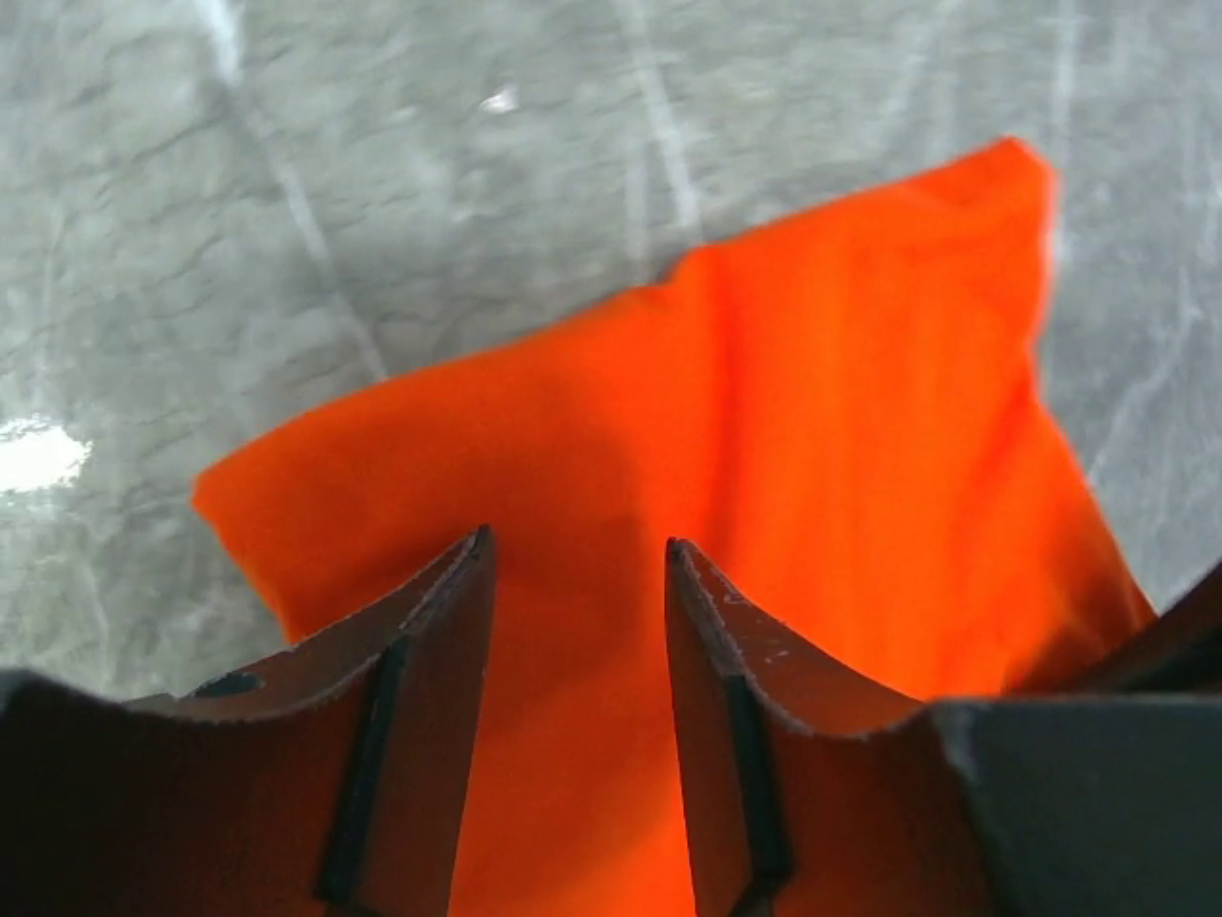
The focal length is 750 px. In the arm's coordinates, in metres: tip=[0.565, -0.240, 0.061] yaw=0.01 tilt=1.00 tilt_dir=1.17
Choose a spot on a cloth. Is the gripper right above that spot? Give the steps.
Cloth: pixel (812, 405)
Going straight down, the gripper lands at: (536, 543)
Error right in the picture ≈ 0.078 m
Error up in the picture ≈ 0.033 m
Picture right, in the arm's axes = (cos(yaw), sin(yaw)) = (cos(0.01), sin(0.01)) = (1.000, 0.010)
Picture up, in the arm's axes = (-sin(yaw), cos(yaw)) = (-0.010, 1.000)
Move = error right × picture right + error up × picture up = 0.078 × (1.000, 0.010) + 0.033 × (-0.010, 1.000) = (0.078, 0.034) m
Goal = tip + move = (0.565, -0.240) + (0.078, 0.034) = (0.643, -0.206) m
Distance to move = √(0.078² + 0.034²) = 0.085 m
Lined up (within 0.02 m)? 0.085 ≥ 0.02, so no
